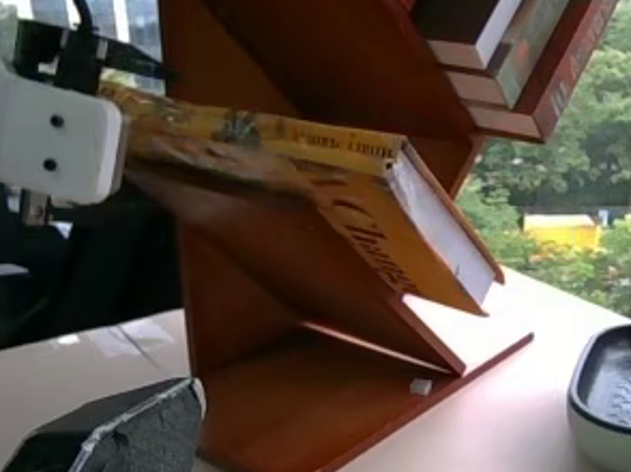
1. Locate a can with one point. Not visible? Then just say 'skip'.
skip
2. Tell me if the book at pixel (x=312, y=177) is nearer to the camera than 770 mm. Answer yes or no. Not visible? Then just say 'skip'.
yes
